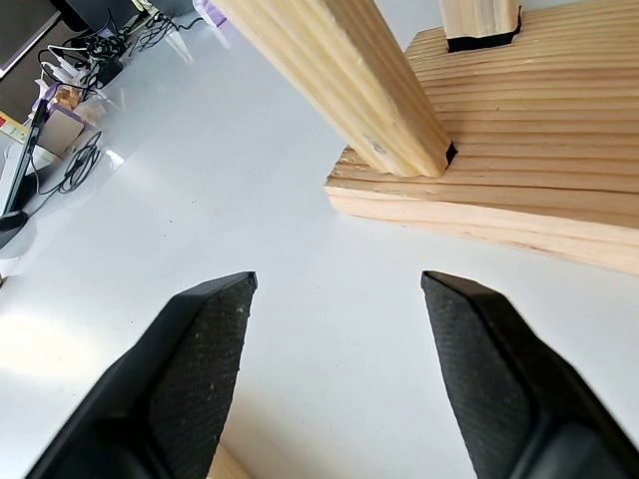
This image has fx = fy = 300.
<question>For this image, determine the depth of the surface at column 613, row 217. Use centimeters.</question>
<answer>10.2 cm.</answer>
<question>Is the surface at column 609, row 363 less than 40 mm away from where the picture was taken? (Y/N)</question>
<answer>N.</answer>
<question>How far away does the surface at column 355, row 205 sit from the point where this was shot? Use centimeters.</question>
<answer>17.6 cm.</answer>
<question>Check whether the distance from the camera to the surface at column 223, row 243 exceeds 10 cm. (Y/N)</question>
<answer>Y.</answer>
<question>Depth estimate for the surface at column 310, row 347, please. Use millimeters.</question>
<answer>158 mm.</answer>
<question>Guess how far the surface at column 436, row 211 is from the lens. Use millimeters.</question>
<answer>142 mm.</answer>
